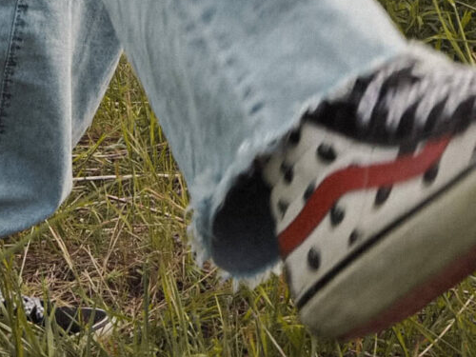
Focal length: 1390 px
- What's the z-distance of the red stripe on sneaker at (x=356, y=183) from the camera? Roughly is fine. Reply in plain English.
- Roughly 96 centimetres from the viewpoint.
